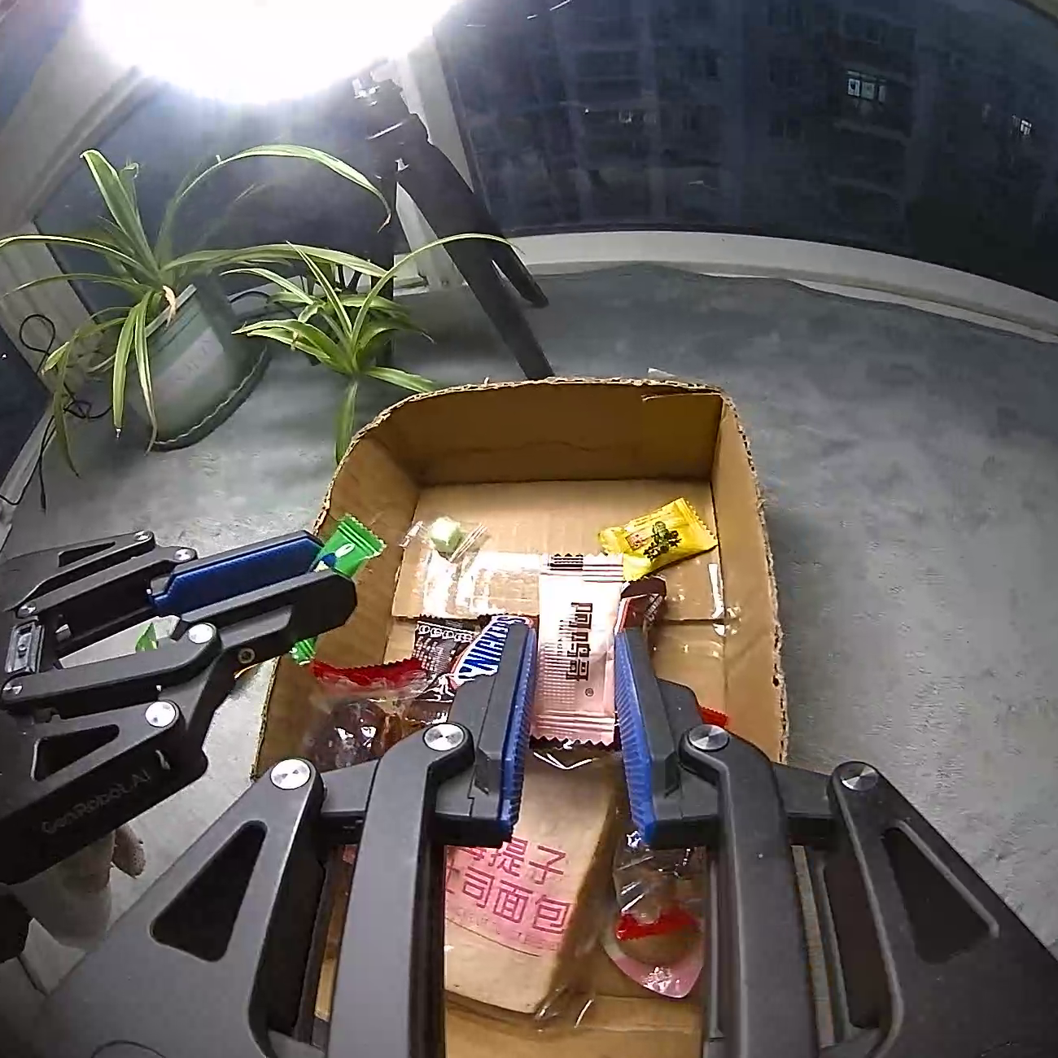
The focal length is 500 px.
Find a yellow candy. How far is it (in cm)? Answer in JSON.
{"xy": [661, 537], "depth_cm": 21.7}
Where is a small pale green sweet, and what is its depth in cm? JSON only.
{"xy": [445, 535], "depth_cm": 23.9}
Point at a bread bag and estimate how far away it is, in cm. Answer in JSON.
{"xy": [510, 888], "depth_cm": 12.3}
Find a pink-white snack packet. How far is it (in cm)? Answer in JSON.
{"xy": [577, 643], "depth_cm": 12.3}
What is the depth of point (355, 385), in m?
0.275
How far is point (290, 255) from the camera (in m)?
0.237
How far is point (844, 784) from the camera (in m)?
0.061
